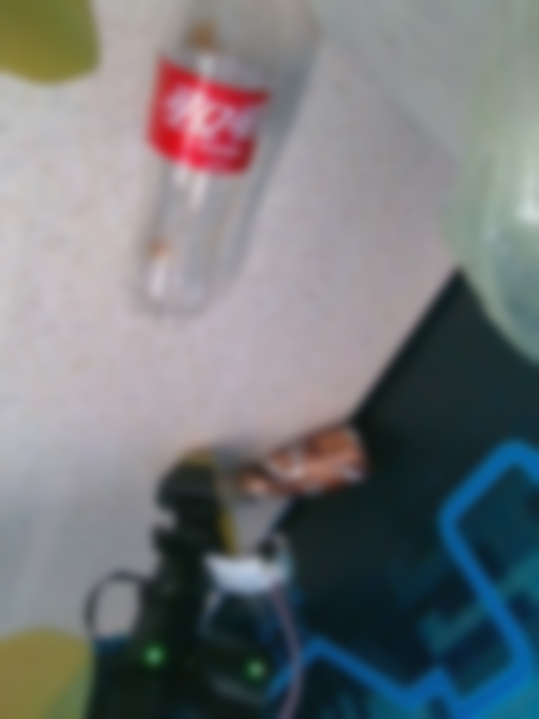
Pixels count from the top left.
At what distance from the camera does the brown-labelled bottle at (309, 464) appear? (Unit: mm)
It's 589 mm away.
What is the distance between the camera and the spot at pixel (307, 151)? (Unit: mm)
379 mm from the camera.
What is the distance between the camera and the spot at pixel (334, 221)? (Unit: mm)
Looks like 430 mm.
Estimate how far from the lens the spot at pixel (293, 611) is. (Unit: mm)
732 mm or so.
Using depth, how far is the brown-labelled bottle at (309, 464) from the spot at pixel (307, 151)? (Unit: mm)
Approximately 331 mm.
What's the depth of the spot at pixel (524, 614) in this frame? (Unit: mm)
461 mm or so.
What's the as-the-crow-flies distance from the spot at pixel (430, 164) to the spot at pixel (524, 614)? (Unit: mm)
Around 375 mm.
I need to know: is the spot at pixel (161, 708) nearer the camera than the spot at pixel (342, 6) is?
nope
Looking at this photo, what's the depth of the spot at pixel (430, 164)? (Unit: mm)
It's roughly 424 mm from the lens.
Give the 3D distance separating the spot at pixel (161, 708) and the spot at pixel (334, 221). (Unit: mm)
Roughly 396 mm.
